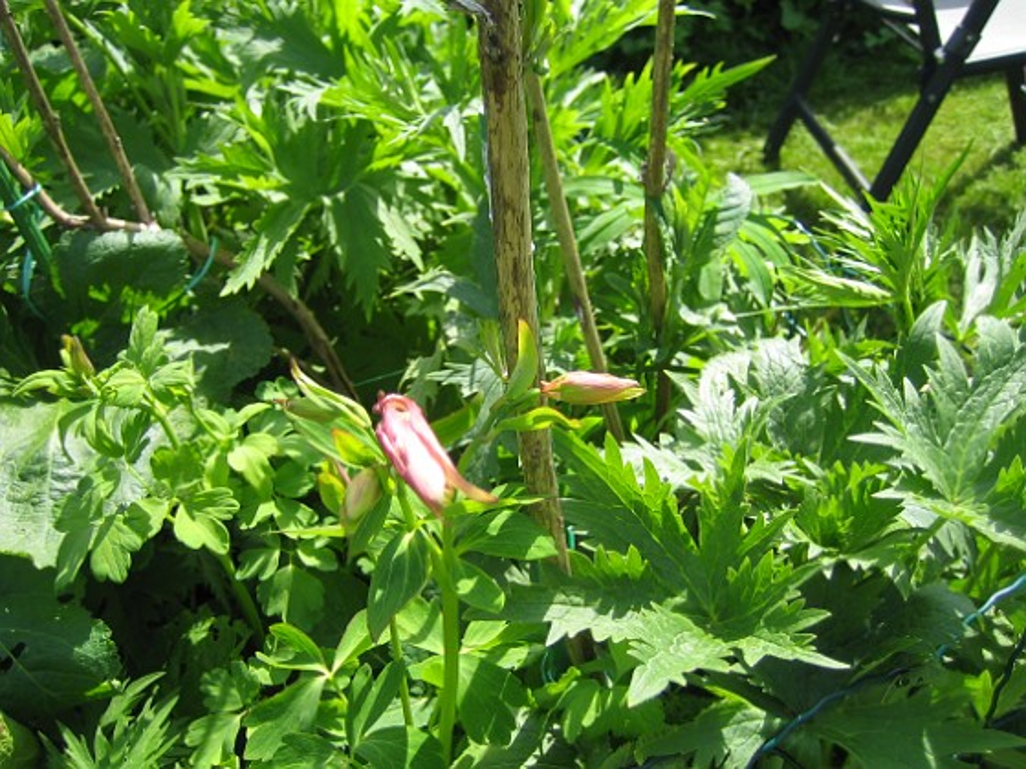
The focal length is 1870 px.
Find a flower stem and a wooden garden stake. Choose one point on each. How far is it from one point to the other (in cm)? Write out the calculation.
Flower stem: pixel (447, 639), depth ≈ 71.7 cm
Wooden garden stake: pixel (568, 238), depth ≈ 85.8 cm
Difference in the image plane ≈ 17.2 cm
Depth difference = 85.8 - 71.7 = 14.1 cm
Distance = √(difference in the image plane² + depth difference²) = √(17.2² + 14.1²) = 22.2 cm
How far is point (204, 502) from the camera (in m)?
0.836
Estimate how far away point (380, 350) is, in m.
1.112
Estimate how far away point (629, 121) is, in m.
1.069
